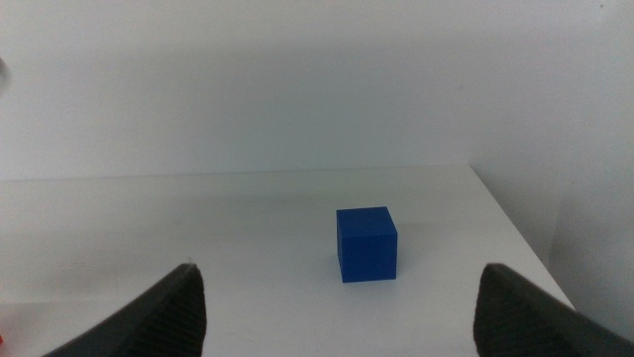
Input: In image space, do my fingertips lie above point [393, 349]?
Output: yes
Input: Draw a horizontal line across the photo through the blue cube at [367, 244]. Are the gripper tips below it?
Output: yes
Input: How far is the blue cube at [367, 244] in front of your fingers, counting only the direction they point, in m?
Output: 0.250 m
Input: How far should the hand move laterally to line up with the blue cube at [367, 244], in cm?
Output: right: 3.6 cm
